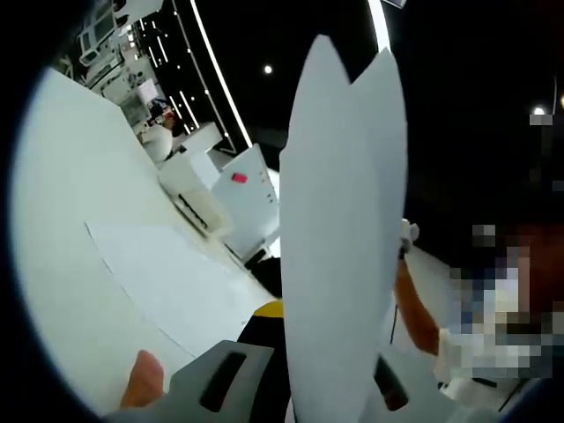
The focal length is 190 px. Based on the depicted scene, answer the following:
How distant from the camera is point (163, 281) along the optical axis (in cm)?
15.7

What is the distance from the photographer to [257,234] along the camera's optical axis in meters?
1.625

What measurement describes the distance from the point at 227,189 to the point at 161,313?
114.5 cm

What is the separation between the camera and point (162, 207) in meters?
0.396

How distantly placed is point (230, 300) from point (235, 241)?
1166 millimetres

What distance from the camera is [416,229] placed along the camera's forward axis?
35.6 centimetres

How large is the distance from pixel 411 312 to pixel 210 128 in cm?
510.4

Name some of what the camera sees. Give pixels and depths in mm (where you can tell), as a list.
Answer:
- printer (198,189): 674 mm
- pink sticker (240,178): 1197 mm
- white table (70,176)

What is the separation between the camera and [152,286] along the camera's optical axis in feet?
0.417

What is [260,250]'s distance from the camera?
4.942ft

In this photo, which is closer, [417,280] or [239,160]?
[239,160]

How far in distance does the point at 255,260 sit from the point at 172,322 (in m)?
1.429

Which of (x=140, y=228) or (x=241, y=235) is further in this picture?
(x=241, y=235)

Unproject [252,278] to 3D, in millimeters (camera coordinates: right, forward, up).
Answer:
(-282, 1140, -429)

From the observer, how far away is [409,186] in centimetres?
230.9

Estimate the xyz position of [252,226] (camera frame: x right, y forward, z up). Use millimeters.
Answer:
(-361, 1523, -107)

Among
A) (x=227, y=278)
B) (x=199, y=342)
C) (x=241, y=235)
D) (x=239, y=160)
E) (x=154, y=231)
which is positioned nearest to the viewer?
(x=199, y=342)

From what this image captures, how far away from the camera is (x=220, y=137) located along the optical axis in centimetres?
436.7
